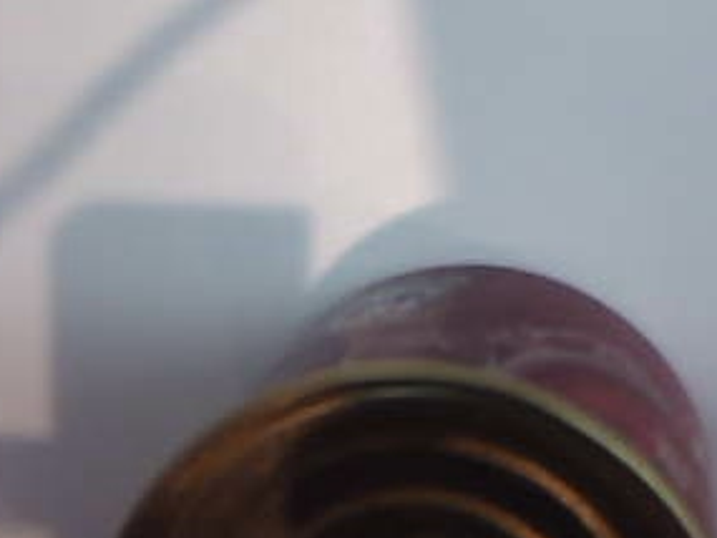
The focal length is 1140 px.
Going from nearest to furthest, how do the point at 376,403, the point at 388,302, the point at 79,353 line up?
the point at 376,403 < the point at 388,302 < the point at 79,353

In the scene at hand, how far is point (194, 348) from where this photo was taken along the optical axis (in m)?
0.14

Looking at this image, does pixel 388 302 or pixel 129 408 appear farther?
pixel 129 408

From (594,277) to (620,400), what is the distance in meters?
0.03

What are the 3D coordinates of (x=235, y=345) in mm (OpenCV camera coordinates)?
(-14, 9, 138)

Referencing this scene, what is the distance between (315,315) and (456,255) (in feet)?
0.06

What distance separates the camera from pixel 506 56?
12.1 centimetres

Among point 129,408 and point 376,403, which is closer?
point 376,403

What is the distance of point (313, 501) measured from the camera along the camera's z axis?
0.10m

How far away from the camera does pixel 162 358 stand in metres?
0.14

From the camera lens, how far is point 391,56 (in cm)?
12.5

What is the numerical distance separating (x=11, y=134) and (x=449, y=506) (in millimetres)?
73

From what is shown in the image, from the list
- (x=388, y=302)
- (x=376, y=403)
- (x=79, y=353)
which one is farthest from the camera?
(x=79, y=353)

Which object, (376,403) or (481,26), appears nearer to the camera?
(376,403)

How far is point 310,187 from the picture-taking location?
0.13m

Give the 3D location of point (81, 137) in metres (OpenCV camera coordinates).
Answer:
(-0.031, -0.015, 0.135)

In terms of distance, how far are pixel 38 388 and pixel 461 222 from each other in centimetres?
5.5

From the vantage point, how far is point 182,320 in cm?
13.8

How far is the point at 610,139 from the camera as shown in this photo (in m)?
0.12

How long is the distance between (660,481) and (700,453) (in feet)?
0.12

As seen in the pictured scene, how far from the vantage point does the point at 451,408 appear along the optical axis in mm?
92

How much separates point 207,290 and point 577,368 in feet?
0.17

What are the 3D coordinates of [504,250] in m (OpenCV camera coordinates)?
(0.016, -0.002, 0.127)
